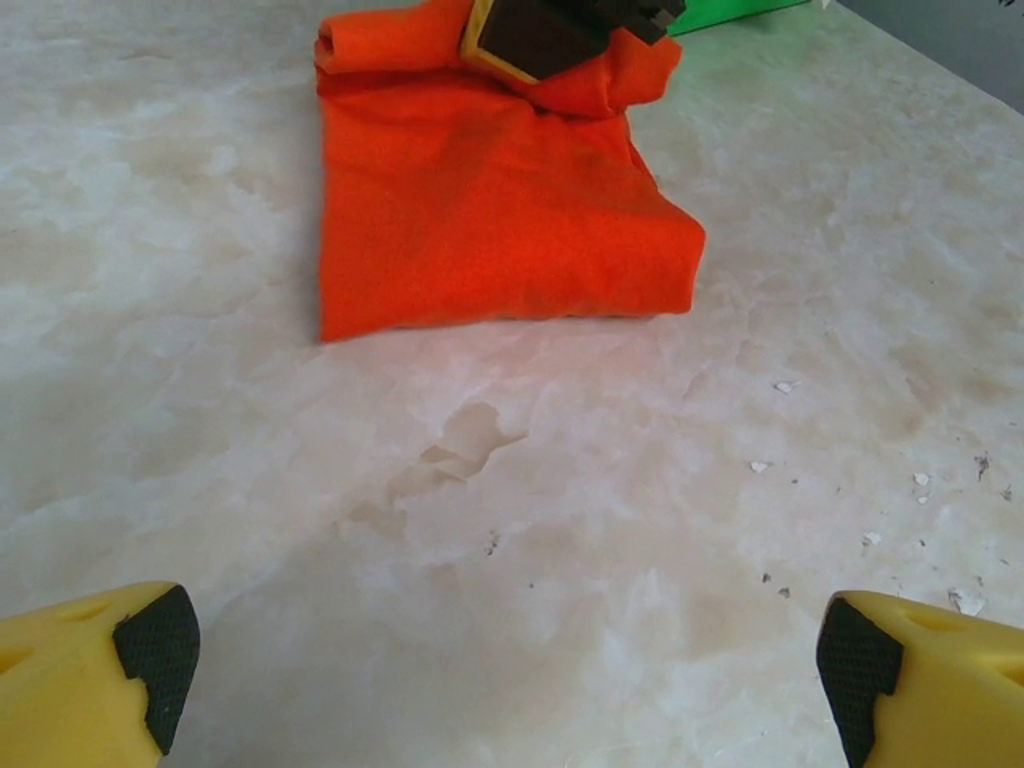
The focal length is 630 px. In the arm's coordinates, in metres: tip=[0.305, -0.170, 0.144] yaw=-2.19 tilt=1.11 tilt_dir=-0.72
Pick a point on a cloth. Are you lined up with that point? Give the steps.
Cloth: pixel (488, 196)
Spot straight below the gripper: (428, 742)
Offset right in the image ≈ 0.007 m
Offset up in the image ≈ 0.211 m
Image right, in the arm's axes = (cos(yaw), sin(yaw)) = (cos(-2.19), sin(-2.19)) = (-0.580, -0.814)
Image up, in the arm's axes = (-sin(yaw), cos(yaw)) = (0.814, -0.580)
Move = offset right * image right + offset up * image up = 0.007 * (-0.580, -0.814) + 0.211 * (0.814, -0.580) = (0.168, -0.128) m
New position = tip + move = (0.305, -0.170) + (0.168, -0.128) = (0.473, -0.298) m
Length of the move = sqrt(0.168^2 + (-0.128)^2) = 0.211 m
Lined up (within 0.02 m)? 0.211 >= 0.02, so no
